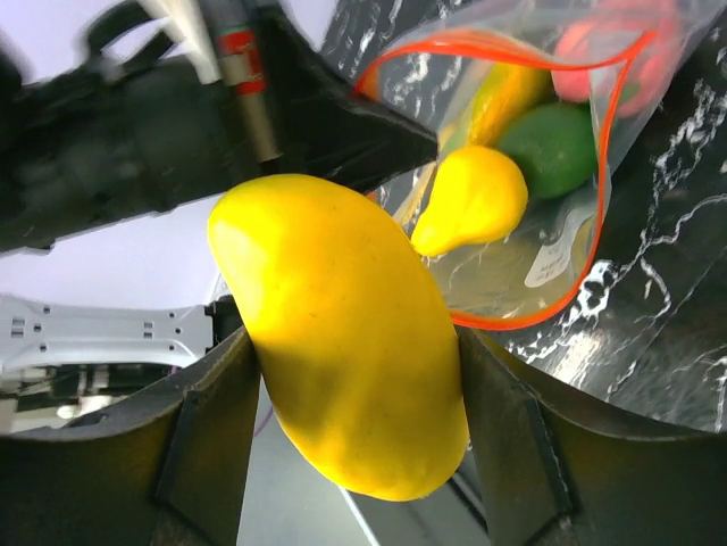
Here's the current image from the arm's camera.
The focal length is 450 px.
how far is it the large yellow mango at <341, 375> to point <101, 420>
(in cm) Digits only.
5.8
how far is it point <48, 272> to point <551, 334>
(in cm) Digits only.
74.3
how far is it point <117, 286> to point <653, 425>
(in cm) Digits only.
84.9
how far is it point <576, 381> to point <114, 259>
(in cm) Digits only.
72.0
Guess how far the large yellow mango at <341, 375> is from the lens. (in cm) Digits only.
11.7
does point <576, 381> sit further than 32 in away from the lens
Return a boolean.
false
